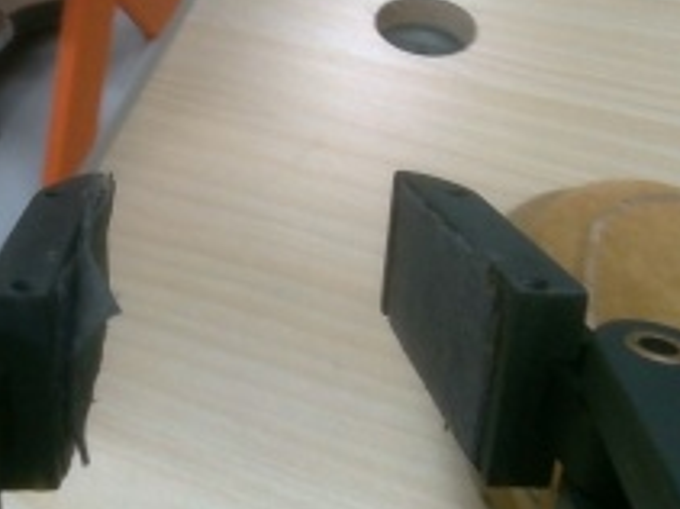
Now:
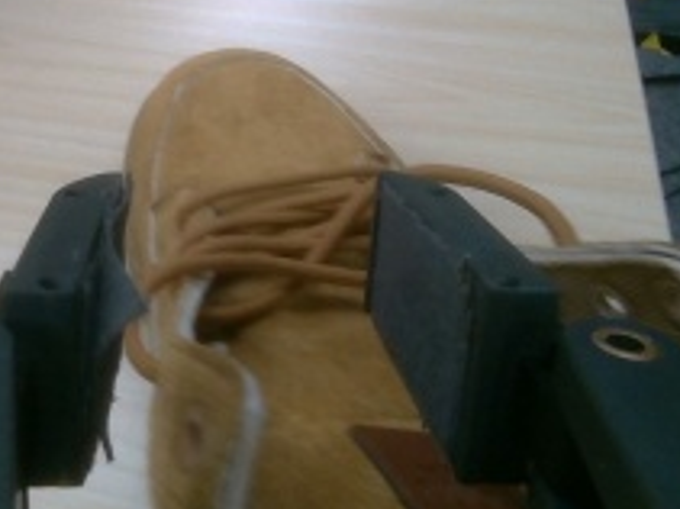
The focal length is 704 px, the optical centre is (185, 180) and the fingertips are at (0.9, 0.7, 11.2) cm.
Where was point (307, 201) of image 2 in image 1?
out of view
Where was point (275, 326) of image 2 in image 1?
out of view
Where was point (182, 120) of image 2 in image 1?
[615, 273]
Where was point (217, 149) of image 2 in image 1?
out of view
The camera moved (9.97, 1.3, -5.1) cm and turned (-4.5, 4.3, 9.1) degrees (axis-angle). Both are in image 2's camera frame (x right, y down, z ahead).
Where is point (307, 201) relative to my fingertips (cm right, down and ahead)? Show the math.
In image 1: out of view, so can't triangulate
Depth ~ 18.9 cm
Right of the camera = (x - centre x) * depth / focal length = (307 - 185) * 18.9 / 704 = 3.3 cm
Down from the camera = (y - centre y) * depth / focal length = (201 - 180) * 18.9 / 704 = 0.6 cm
Offset = (right, down, depth) - fingertips = (3.3, 0.6, 18.9) - (0.9, 0.7, 11.2) = (2.4, -0.1, 7.7) cm
Between the fingers? no
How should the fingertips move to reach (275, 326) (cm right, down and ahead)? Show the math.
In image 1: out of view, so can't triangulate
Depth ~ 16.9 cm
Right of the camera = (x - centre x) * depth / focal length = (275 - 185) * 16.9 / 704 = 2.2 cm
Down from the camera = (y - centre y) * depth / focal length = (326 - 180) * 16.9 / 704 = 3.5 cm
Offset = (right, down, depth) - fingertips = (2.2, 3.5, 16.9) - (0.9, 0.7, 11.2) = (1.3, 2.8, 5.7) cm
Between the fingers? no
